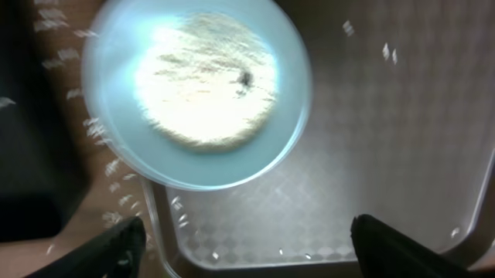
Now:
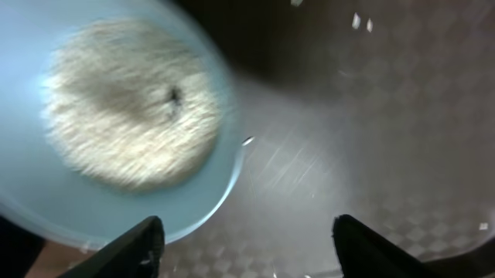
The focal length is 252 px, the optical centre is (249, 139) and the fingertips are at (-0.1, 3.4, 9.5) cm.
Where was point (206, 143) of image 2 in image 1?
[260, 120]
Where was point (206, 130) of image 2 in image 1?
[264, 110]
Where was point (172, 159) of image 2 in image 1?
[231, 128]
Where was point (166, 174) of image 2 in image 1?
[224, 139]
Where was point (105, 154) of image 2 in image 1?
[179, 115]
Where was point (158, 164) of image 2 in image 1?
[219, 130]
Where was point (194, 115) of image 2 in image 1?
[257, 97]
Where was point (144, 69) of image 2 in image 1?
[227, 55]
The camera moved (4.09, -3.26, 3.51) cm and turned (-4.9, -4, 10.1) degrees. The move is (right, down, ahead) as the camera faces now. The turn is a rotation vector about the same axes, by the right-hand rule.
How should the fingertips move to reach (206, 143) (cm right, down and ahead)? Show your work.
Match in image 1: (260, 120)
Lens distortion: small
With the camera's turn undone = (260, 120) rotated by (4.9, 4, -10.1) degrees = (272, 95)
Disparity in x = 272 - 206 = 66 px
Pixels from centre = 272 - 249 = 23 px
Depth = (focal length · move right - pixels from centre · move ahead) / disparity = (252 · 4.09 - 23 · 3.51) / 66 = (1030.68 - 80.73) / 66 = 949.95 / 66 = 14.4 cm
Right of the camera = (x - centre x) · depth / focal length = (206 - 249) · 14.4 / 252 = -2.5 cm
Down from the camera = (y - centre y) · depth / focal length = (143 - 139) · 14.4 / 252 = 0.2 cm
Offset = (right, down, depth) - fingertips = (-2.5, 0.2, 14.4) - (-0.1, 3.4, 9.5) = (-2.4, -3.2, 4.9) cm
Is that point where the fingertips would close? no
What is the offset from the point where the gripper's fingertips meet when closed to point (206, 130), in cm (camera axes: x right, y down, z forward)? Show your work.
Match in image 1: (264, 110)
Lens distortion: small
With the camera's turn undone = (264, 110) rotated by (4.9, 4, -10.1) degrees = (275, 84)
Disparity in x = 275 - 206 = 69 px
Pixels from centre = 275 - 249 = 26 px
Depth = (focal length · move right - pixels from centre · move ahead) / disparity = (252 · 4.09 - 26 · 3.51) / 69 = (1030.68 - 91.26) / 69 = 939.42 / 69 = 13.6 cm
Right of the camera = (x - centre x) · depth / focal length = (206 - 249) · 13.6 / 252 = -2.3 cm
Down from the camera = (y - centre y) · depth / focal length = (130 - 139) · 13.6 / 252 = -0.5 cm
Offset = (right, down, depth) - fingertips = (-2.3, -0.5, 13.6) - (-0.1, 3.4, 9.5) = (-2.2, -3.9, 4.1) cm
Is that point where the fingertips would close? no
